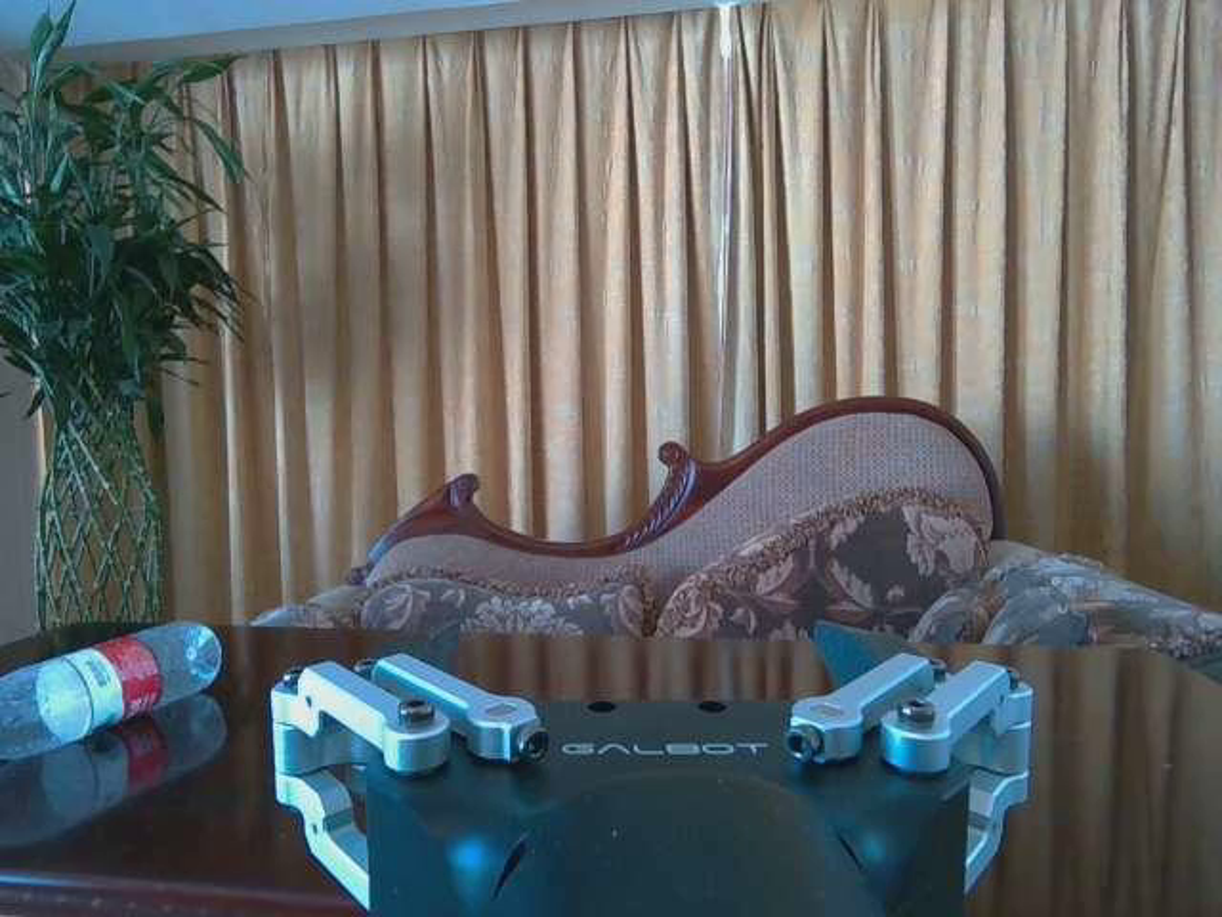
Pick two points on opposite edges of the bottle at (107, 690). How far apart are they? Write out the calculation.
Actual span ≈ 6.1 cm
Opposite edges: (94, 646), (117, 723)
Span in the image = sqrt((117 - 94)^2 + (723 - 646)^2) = 80 px
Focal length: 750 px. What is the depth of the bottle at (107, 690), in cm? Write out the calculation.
Distance = focal length * actual span / span in the image = 750 * 6.1 / 80 = 57.2 cm
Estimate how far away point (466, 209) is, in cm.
254.9
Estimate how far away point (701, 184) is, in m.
2.425
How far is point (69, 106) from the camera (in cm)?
204.1
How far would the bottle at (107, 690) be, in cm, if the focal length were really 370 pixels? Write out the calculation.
Distance = focal length * actual span / span in the image = 370 * 6.1 / 80 = 28.2 cm
